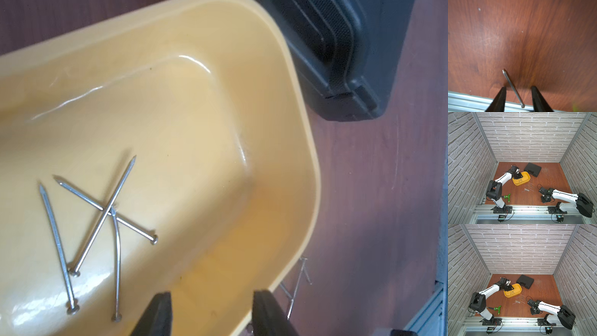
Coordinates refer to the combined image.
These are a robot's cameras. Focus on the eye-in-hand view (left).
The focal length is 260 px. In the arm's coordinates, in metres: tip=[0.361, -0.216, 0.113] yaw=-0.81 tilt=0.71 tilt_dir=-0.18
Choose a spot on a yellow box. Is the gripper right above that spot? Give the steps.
Yellow box: pixel (270, 116)
Where the gripper would land: (133, 226)
Gap right in the picture ≈ 0.086 m
Gap up in the picture ≈ 0.069 m
Picture right, in the arm's axes = (cos(yaw), sin(yaw)) = (cos(-0.81), sin(-0.81)) = (0.689, -0.724)
Picture up, in the arm's axes = (-sin(yaw), cos(yaw)) = (0.724, 0.689)
Move = gap right × picture right + gap up × picture up = 0.086 × (0.689, -0.724) + 0.069 × (0.724, 0.689) = (0.109, -0.015) m
Target = tip + move = (0.361, -0.216) + (0.109, -0.015) = (0.470, -0.231) m
Distance to move = √(0.109² + (-0.015)²) = 0.110 m
Lined up (within 0.02 m)? 0.110 ≥ 0.02, so no
